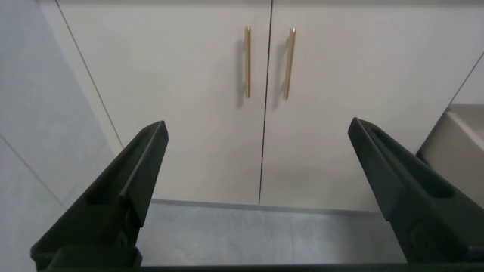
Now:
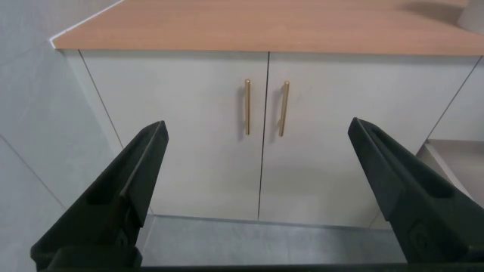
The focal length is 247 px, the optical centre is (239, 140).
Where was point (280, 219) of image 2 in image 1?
[284, 203]
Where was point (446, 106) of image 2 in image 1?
[475, 61]
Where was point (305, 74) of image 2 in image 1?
[313, 21]
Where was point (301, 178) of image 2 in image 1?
[307, 154]
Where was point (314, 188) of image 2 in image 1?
[321, 166]
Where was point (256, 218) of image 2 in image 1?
[257, 202]
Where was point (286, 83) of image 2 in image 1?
[293, 31]
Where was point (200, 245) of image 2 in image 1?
[196, 232]
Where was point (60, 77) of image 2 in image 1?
[33, 26]
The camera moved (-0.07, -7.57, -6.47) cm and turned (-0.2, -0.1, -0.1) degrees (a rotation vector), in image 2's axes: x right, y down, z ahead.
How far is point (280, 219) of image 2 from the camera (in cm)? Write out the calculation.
Match in image 1: (284, 203)
Lens distortion: small
With the camera's turn undone = (284, 203) rotated by (0.2, 0.1, 0.1) degrees = (284, 202)
Parallax in y = 202 - 219 = -17 px
Pixels from centre = 202 - 140 = 62 px
Depth = (focal length * move down - pixels from centre * move ahead) / parallax = (247 * (-7.57) - 62 * (-6.47)) / (-17) = (-1869.79 - (-401.14)) / (-17) = -1468.65 / (-17) = 86.4 cm
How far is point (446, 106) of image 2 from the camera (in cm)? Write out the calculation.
Match in image 1: (475, 61)
Lens distortion: too large to triangulate
Depth: about 49.8 cm
